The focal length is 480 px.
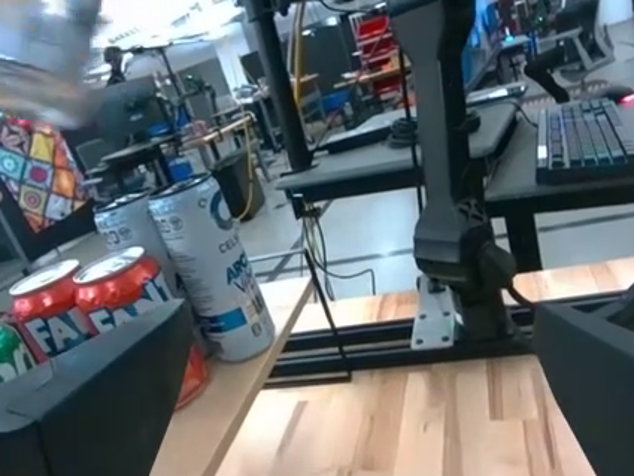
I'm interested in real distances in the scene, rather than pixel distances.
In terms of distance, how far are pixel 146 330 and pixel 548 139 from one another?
37.09 inches

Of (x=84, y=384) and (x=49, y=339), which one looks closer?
(x=84, y=384)

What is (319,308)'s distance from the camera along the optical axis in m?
0.747

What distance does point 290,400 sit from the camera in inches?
22.91

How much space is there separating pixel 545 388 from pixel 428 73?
0.329m

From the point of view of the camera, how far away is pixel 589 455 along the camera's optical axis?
88 mm

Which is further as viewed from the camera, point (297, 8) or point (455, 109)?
point (297, 8)

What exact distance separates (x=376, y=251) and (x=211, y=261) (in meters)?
2.578

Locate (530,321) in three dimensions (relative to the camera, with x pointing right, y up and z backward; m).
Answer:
(0.251, -0.098, -0.565)

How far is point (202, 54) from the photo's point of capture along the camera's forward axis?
16.449 feet

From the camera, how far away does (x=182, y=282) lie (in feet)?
1.308

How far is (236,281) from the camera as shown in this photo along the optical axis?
394 mm

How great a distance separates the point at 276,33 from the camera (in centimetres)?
98.4

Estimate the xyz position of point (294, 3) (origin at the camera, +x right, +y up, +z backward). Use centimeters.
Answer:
(-4.4, 46.3, -95.0)

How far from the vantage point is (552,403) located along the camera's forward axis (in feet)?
1.491

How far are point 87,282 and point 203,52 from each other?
16.936 feet

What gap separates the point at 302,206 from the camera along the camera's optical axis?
1.072 m

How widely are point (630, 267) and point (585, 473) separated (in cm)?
32.9

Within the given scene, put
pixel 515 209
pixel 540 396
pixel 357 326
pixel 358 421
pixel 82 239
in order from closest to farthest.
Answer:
pixel 540 396 < pixel 358 421 < pixel 357 326 < pixel 515 209 < pixel 82 239

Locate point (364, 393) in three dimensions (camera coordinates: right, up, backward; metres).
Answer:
(0.054, -0.177, -0.551)

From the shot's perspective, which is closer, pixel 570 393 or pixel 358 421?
pixel 570 393

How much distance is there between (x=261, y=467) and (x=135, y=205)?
298mm

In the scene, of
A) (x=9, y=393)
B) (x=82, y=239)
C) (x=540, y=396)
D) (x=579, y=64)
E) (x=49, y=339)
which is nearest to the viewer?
(x=9, y=393)
